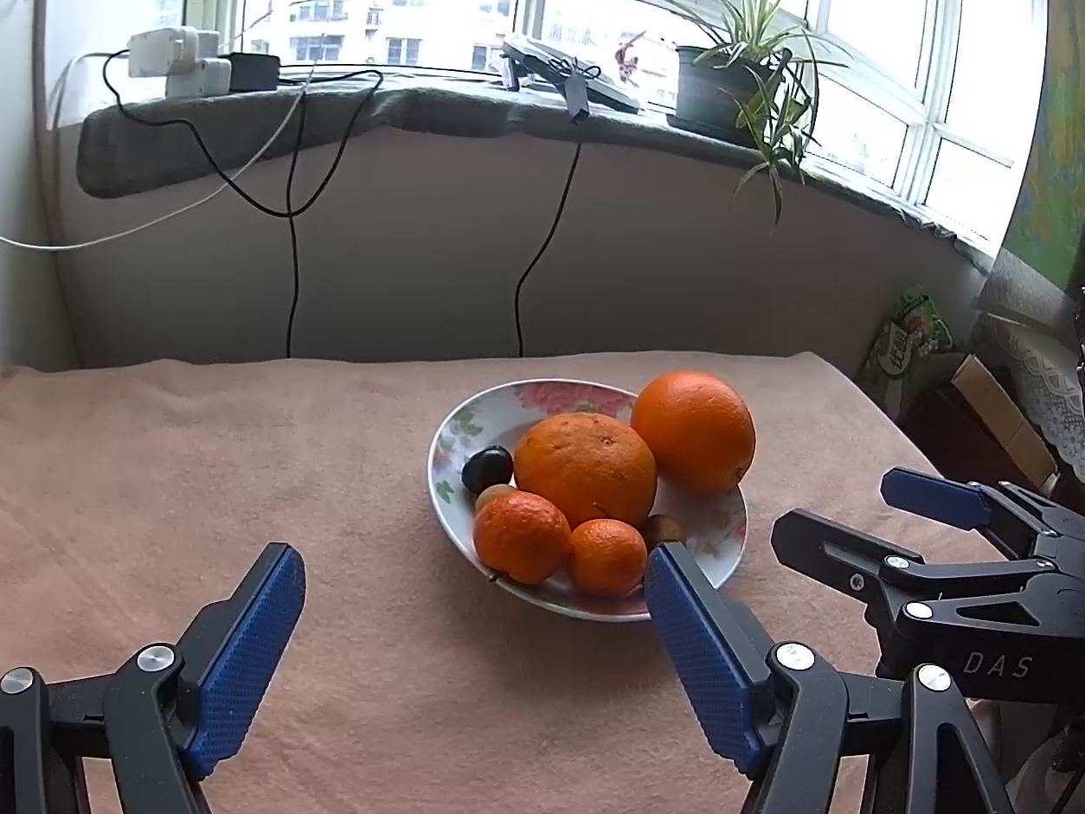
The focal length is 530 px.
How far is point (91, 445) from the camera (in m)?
0.283
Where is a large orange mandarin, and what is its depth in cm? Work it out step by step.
Pixel: (583, 462)
Opposite edges: (514, 469), (655, 469)
Apparent span = 655 − 514 = 141 px
Actual span ≈ 6.9 cm
Distance from the camera = focal length × actual span ÷ apparent span = 530 × 6.9 ÷ 141 = 25.9 cm
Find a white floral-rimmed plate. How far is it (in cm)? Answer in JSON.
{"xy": [497, 415], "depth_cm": 32.0}
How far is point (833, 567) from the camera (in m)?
0.123
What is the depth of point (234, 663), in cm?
7.3
